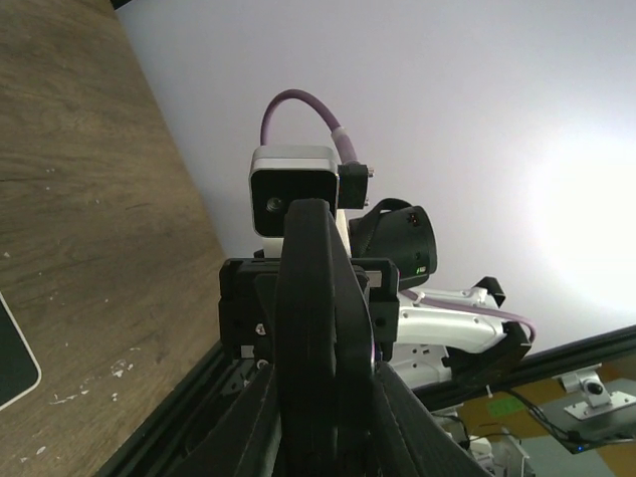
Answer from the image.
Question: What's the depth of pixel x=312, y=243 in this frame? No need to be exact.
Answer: About 9 centimeters.

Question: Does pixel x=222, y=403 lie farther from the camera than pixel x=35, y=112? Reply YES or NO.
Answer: YES.

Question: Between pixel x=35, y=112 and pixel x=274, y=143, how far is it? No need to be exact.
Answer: That's roughly 42 centimeters.

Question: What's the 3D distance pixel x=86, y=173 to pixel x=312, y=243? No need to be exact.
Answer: Roughly 53 centimeters in a straight line.

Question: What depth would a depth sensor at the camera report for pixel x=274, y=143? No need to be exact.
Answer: I'd say 81 centimeters.

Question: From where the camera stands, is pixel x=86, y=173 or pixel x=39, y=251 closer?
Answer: The nearer one is pixel x=39, y=251.

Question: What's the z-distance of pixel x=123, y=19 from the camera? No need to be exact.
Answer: It's roughly 81 centimeters from the lens.

